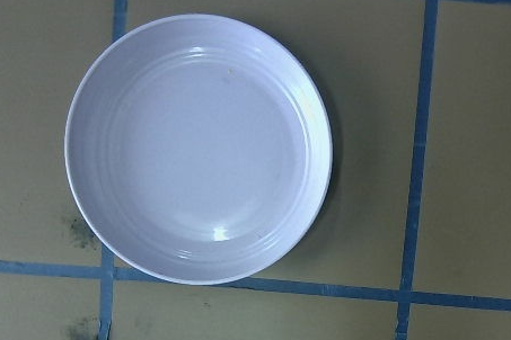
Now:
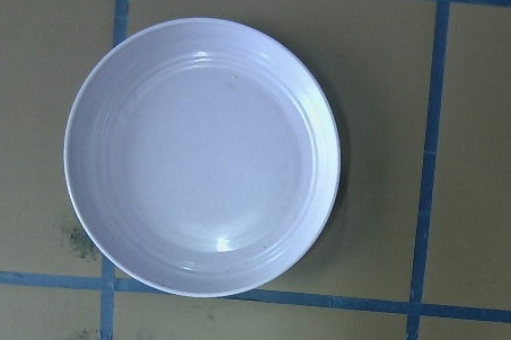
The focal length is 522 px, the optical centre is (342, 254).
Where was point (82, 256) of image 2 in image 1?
[82, 245]
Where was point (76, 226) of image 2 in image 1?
[76, 217]
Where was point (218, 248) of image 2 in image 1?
[215, 237]
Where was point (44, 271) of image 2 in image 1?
[45, 261]
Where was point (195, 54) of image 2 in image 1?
[192, 50]
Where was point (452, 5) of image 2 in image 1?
[440, 2]
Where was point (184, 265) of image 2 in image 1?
[181, 254]
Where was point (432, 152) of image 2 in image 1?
[422, 144]
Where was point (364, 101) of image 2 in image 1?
[356, 95]
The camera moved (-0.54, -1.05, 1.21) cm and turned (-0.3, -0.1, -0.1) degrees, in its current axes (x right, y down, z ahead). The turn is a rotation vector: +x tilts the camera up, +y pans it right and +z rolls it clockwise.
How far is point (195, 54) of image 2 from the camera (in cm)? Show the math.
Match in image 1: (192, 50)
Lens distortion: small
With the camera's turn undone = (192, 50) rotated by (0.3, 0.1, 0.1) degrees = (193, 47)
Parallax in y = 47 - 54 = -7 px, too small to triangulate
Depth by eye ≈ 38.0 cm
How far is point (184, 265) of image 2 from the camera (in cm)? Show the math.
Match in image 1: (181, 254)
Lens distortion: small
With the camera's turn undone = (181, 254) rotated by (0.3, 0.1, 0.1) degrees = (182, 251)
Parallax in y = 251 - 265 = -14 px
Pixels from centre = 251 - 254 = -3 px
Depth = (focal length * move down - pixels from centre * move ahead) / parallax = (522 * (-1.05) - (-3) * 1.21) / (-14) = (-548.1 - (-3.63)) / (-14) = -544.47 / (-14) = 38.9 cm
